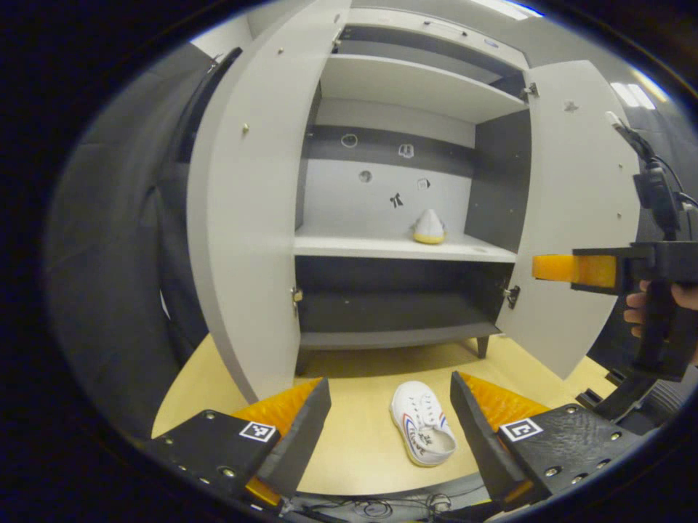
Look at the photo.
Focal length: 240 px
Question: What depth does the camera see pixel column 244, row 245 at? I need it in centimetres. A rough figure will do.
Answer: 18 centimetres.

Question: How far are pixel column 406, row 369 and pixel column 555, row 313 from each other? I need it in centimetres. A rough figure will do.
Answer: 36 centimetres.

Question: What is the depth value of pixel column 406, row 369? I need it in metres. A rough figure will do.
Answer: 0.48 metres.

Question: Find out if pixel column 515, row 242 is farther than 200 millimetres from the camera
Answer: Yes.

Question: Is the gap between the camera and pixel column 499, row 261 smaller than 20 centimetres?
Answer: No.

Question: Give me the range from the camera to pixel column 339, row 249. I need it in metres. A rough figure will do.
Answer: 0.38 metres.

